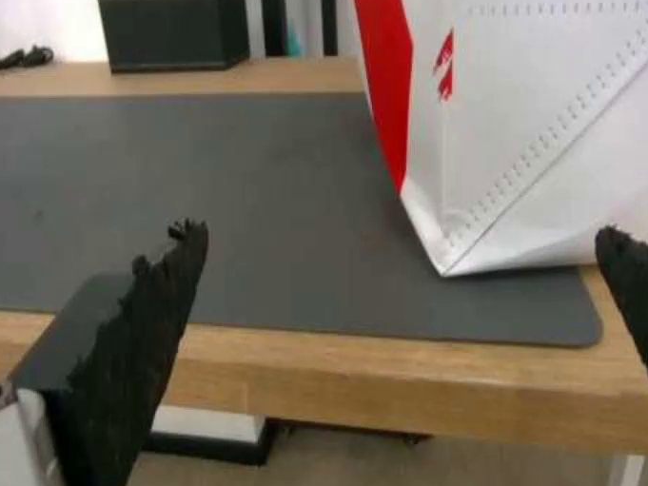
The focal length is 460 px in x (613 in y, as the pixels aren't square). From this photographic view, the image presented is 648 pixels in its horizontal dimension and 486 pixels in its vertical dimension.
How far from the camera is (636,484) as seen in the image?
907 mm

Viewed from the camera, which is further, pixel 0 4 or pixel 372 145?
pixel 0 4

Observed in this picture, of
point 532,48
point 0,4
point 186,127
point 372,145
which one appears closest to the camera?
point 532,48

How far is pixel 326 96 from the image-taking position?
1.947ft

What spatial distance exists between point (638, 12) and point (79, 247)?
0.34m

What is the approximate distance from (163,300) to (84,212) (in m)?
0.30

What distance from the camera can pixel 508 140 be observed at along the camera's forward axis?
0.22 metres

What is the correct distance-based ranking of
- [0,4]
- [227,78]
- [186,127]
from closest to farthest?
[186,127] → [227,78] → [0,4]

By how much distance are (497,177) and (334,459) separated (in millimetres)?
1022

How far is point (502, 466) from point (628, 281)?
112.0cm

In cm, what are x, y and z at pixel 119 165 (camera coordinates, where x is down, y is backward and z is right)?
(-5.4, -44.1, -18.8)

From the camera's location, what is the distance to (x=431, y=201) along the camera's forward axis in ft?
0.77

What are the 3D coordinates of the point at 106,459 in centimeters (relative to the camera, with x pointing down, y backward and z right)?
(2.8, -8.3, -3.8)

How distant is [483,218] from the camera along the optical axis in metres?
0.23

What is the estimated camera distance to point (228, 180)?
1.296ft

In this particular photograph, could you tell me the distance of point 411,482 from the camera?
1080 millimetres

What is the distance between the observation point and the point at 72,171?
1.427 feet

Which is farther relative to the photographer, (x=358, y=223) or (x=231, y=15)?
(x=231, y=15)

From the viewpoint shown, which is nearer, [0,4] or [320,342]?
[320,342]

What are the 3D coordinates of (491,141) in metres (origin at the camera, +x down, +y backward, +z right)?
(-0.037, -0.217, 0.081)

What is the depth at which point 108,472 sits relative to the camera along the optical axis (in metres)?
0.08

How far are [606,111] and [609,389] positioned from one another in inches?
3.82

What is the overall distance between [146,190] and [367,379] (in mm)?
255
